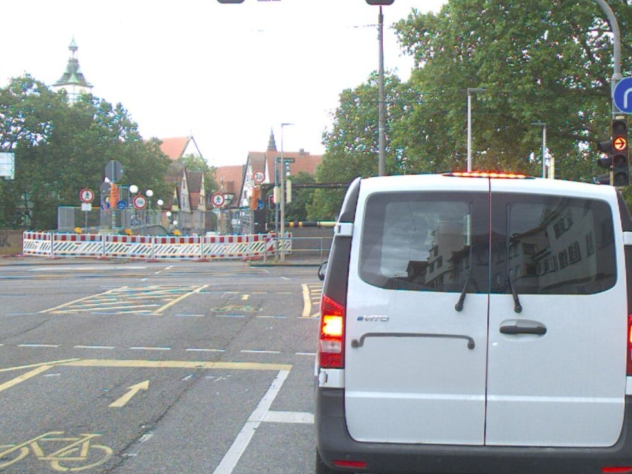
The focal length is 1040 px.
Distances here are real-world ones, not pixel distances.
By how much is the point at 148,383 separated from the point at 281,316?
781 cm

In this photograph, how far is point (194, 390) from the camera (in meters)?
10.3

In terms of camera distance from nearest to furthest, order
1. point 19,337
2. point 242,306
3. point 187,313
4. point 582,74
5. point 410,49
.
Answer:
point 19,337 → point 187,313 → point 242,306 → point 582,74 → point 410,49

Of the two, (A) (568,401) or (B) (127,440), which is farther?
(B) (127,440)

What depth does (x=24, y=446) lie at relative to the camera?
7.87 meters

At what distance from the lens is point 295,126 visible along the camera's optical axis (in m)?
40.6

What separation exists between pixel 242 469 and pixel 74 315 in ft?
38.1

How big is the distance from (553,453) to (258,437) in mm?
3251

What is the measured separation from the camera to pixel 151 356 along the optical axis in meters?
12.9

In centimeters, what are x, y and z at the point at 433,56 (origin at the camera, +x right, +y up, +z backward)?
(541, 796, -4784)

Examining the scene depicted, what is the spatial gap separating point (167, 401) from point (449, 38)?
123ft

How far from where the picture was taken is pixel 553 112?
4199 centimetres

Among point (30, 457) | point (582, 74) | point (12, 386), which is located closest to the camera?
point (30, 457)

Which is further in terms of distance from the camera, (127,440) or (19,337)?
(19,337)

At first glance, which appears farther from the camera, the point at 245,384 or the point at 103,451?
the point at 245,384

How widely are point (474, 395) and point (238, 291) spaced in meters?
19.7

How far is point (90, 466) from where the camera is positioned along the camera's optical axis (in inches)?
285

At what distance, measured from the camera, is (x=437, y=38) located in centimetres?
4378

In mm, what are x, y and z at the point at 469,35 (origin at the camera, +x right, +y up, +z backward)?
(6315, 7923, -42379)

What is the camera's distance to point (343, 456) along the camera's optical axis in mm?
5367

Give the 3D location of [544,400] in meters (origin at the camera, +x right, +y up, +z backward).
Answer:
(1.19, -0.81, -5.32)

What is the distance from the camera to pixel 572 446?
210 inches

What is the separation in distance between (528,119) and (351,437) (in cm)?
3694
